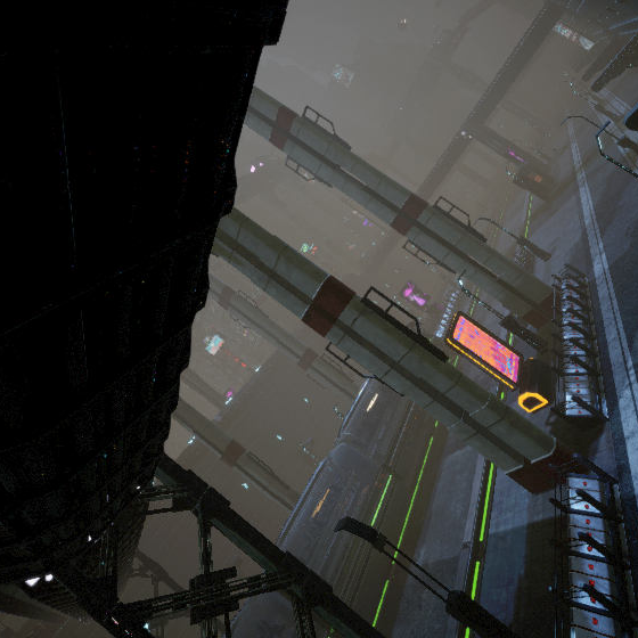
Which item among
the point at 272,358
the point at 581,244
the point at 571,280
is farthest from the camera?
the point at 272,358

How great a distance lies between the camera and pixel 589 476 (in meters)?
10.9

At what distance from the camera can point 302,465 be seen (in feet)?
125

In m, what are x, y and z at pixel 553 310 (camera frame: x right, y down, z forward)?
(12.41, -0.45, 19.94)

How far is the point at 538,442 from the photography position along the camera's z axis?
1179 cm

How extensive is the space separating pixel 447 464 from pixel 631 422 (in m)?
12.2

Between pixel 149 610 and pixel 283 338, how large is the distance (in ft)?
81.1

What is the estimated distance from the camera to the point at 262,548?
27.3 ft

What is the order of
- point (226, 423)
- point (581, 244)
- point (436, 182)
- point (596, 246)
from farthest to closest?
point (436, 182) > point (226, 423) > point (581, 244) > point (596, 246)

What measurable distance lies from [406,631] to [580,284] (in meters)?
18.4

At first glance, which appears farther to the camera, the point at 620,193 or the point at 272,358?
the point at 272,358

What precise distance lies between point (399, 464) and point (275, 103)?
2243cm

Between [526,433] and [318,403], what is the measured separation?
33.3m

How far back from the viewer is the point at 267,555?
8.32 metres

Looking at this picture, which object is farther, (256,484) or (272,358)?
(272,358)

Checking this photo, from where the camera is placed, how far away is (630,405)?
12057mm

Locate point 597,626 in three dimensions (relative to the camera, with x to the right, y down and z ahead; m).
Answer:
(6.04, 6.69, 8.19)

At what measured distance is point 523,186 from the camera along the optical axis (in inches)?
1535

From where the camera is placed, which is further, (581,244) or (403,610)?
(581,244)

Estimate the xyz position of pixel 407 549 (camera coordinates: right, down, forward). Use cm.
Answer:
(470, 1244, 1986)

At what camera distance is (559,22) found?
48.8 m

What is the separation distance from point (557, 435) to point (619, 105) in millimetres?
41607

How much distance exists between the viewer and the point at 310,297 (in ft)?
42.2
